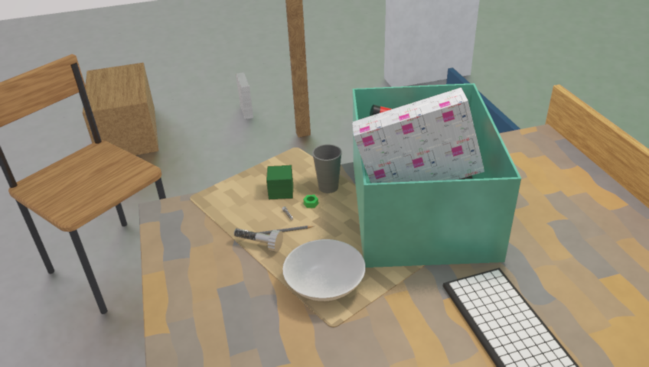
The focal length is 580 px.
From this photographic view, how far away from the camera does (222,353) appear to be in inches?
42.61

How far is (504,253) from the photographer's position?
122.7 centimetres

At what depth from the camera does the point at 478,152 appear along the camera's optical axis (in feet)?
3.701

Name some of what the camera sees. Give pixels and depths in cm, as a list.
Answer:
- bolt [271,240]: 126.7 cm
- cube [279,182]: 141.7 cm
- nut [311,201]: 140.9 cm
- cup [327,167]: 140.4 cm

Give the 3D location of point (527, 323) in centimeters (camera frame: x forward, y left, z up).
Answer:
(108.9, -37.9, -26.2)

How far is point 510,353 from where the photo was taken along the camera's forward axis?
40.98 inches

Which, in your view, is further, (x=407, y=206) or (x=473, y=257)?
(x=473, y=257)

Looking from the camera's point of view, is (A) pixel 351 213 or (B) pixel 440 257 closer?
(B) pixel 440 257

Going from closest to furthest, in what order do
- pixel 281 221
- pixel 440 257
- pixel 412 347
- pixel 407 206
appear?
pixel 412 347 → pixel 407 206 → pixel 440 257 → pixel 281 221

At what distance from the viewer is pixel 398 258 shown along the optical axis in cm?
123.0

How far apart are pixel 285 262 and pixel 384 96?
50.6 cm

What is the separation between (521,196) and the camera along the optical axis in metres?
1.426

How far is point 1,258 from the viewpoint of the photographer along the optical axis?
8.501ft

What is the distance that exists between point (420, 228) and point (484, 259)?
16.8cm

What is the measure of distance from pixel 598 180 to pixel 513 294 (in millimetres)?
503

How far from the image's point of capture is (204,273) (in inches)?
49.36

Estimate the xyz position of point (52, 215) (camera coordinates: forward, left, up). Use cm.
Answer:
(207.7, 96.8, -11.6)

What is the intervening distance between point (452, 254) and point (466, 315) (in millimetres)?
151
